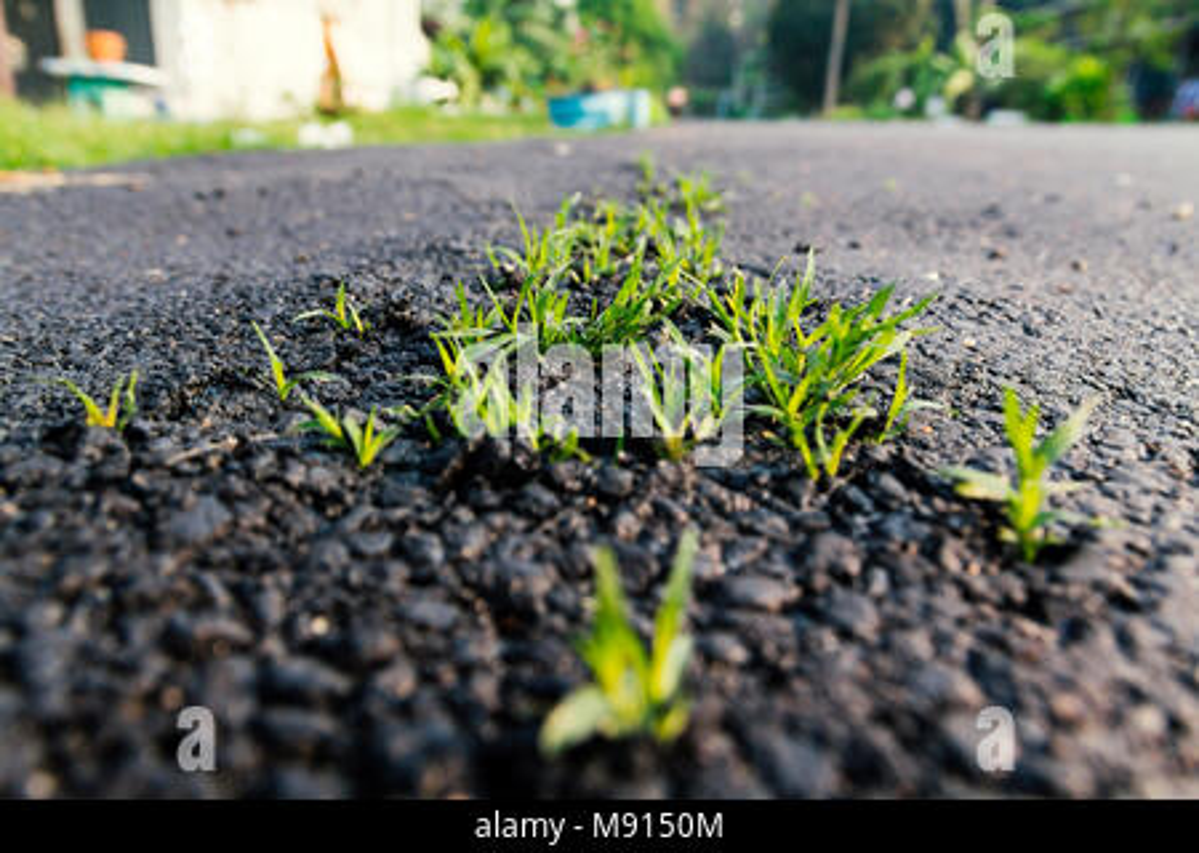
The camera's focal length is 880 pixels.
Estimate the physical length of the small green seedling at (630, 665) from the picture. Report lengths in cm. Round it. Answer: 5 cm
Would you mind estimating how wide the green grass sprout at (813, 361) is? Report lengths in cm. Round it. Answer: 7 cm
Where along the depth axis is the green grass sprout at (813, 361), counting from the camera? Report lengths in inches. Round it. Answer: 11 in
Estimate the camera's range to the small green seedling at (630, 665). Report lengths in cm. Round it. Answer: 18 cm
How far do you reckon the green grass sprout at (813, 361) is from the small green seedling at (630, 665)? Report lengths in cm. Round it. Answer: 14 cm
